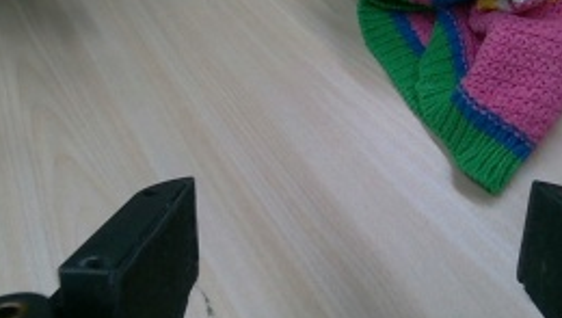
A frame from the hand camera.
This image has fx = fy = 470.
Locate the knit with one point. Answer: column 483, row 18
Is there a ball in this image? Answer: No
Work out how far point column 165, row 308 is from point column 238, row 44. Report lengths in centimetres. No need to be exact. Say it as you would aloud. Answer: Twenty centimetres
